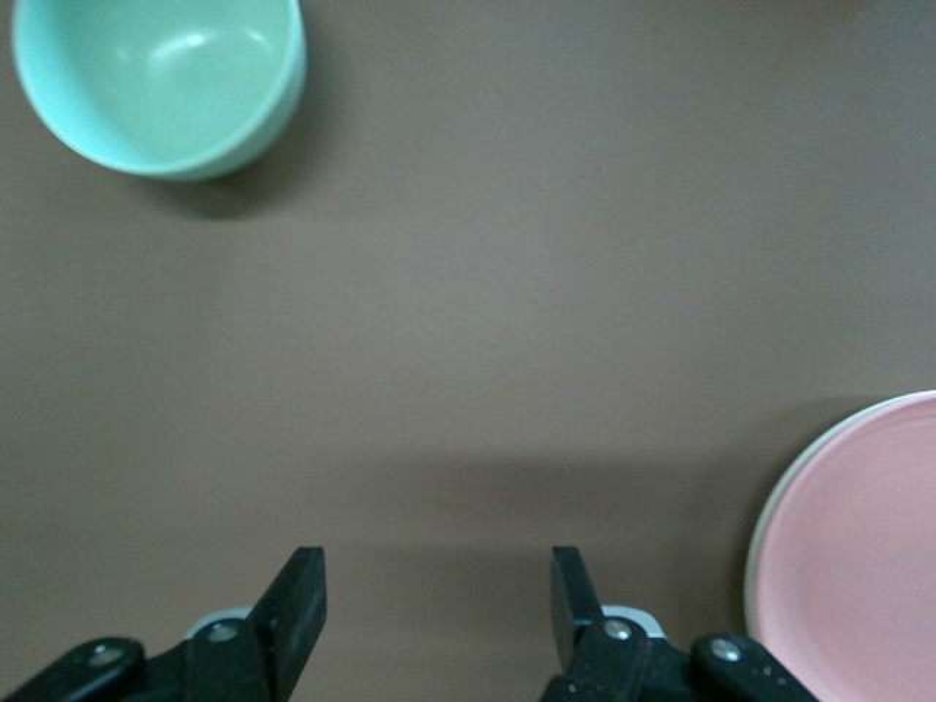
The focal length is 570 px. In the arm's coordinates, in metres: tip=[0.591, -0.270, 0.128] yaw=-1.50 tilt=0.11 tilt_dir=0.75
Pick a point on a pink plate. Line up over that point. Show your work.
Pink plate: pixel (840, 588)
Going straight down, the gripper lands at: (471, 472)
Gap right in the image ≈ 0.182 m
Gap up in the image ≈ -0.057 m
Image right, in the arm's axes = (cos(yaw), sin(yaw)) = (cos(-1.50), sin(-1.50)) = (0.071, -0.997)
Image up, in the arm's axes = (-sin(yaw), cos(yaw)) = (0.997, 0.071)
Move = gap right × image right + gap up × image up = 0.182 × (0.071, -0.997) + (-0.057) × (0.997, 0.071) = (-0.044, -0.186) m
New position = tip + move = (0.591, -0.270) + (-0.044, -0.186) = (0.547, -0.456) m
Length of the move = √((-0.044)² + (-0.186)²) = 0.191 m
Lined up to begin with (within 0.02 m)? 0.191 ≥ 0.02, so no
